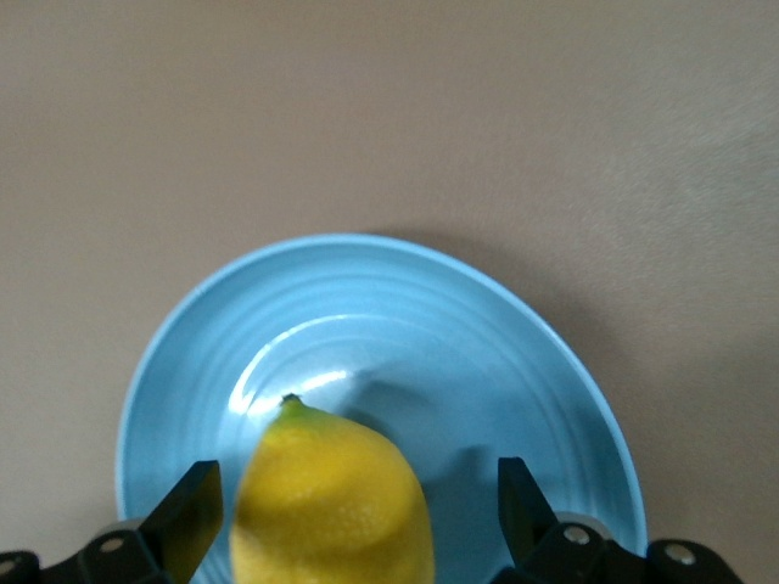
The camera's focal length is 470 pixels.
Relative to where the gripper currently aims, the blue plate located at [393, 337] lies 1.1 centimeters right and 4.2 centimeters up.
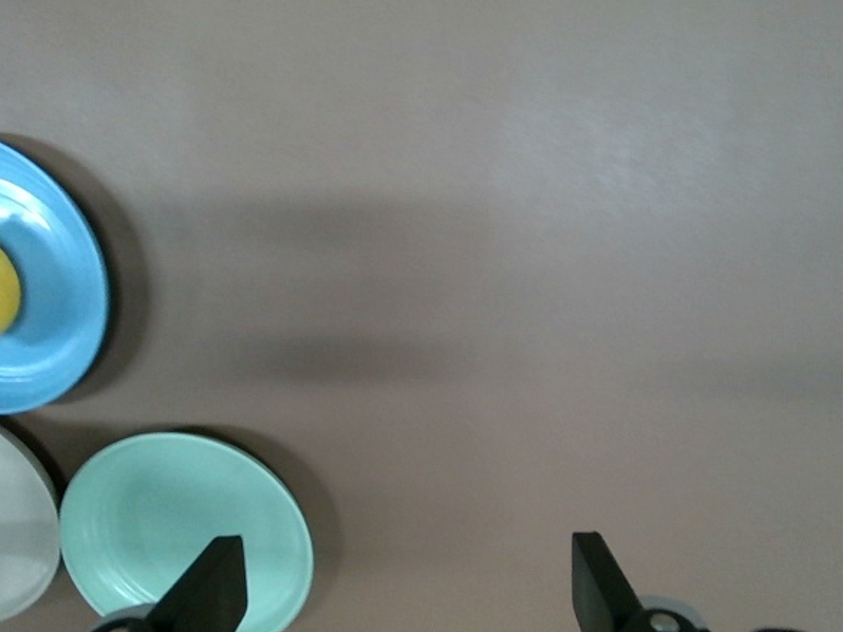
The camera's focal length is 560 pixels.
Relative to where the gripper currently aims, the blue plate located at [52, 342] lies 27.3 centimeters left and 2.9 centimeters up.
